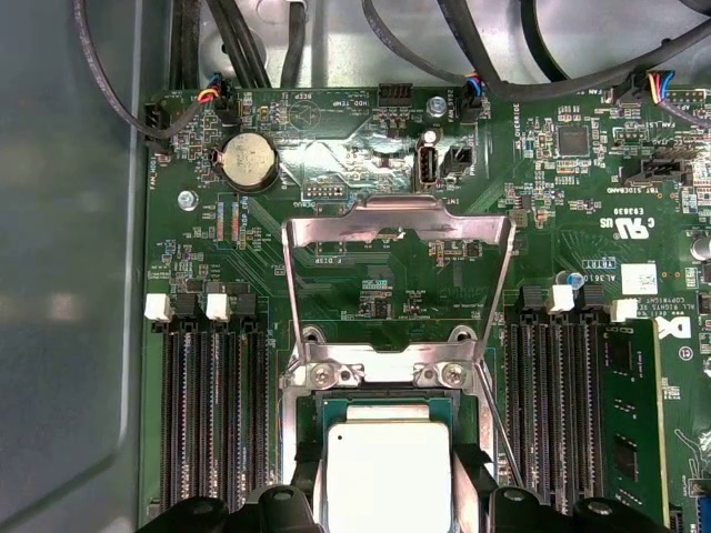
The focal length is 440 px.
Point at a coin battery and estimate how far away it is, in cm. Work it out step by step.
Location: (249, 161)
Opposite edges: (231, 137), (264, 188)
Size in pixels = √((264 − 231)² + (188 − 137)²) = 61 px
Actual size ≈ 2.3 cm
Distance = focal length × actual size / size in pixels = 440 × 2.3 / 61 = 16.6 cm
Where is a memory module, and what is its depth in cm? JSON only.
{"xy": [629, 412], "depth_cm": 13.9}
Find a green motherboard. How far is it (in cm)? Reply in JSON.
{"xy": [367, 294], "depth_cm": 16.3}
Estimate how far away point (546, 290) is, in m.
0.150
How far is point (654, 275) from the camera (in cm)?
16.2
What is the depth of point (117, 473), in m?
0.148
